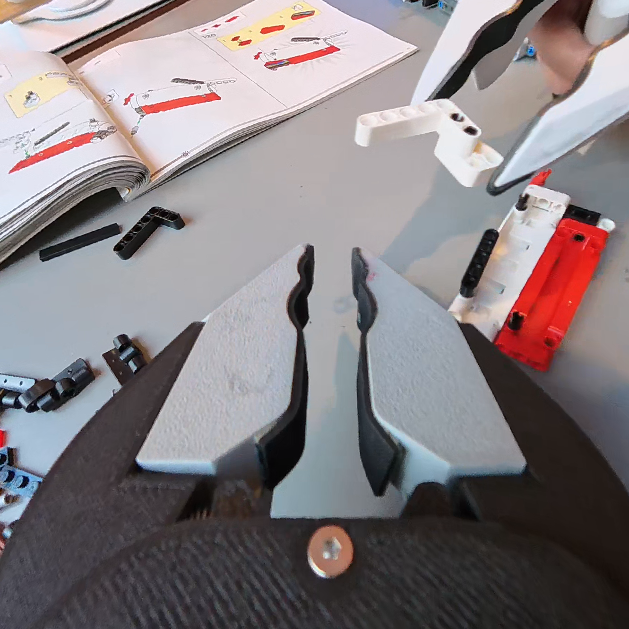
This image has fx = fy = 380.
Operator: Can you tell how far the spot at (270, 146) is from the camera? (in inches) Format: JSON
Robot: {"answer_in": 10.6}
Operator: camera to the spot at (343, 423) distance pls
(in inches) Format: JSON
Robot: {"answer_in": 6.7}
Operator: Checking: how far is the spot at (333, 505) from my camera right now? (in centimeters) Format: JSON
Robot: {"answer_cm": 15.7}
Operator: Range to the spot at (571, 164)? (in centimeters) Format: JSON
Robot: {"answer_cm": 22.5}
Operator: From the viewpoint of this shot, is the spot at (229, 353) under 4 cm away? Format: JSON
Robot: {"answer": false}
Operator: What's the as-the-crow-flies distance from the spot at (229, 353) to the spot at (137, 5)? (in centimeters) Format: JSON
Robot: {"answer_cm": 52.0}
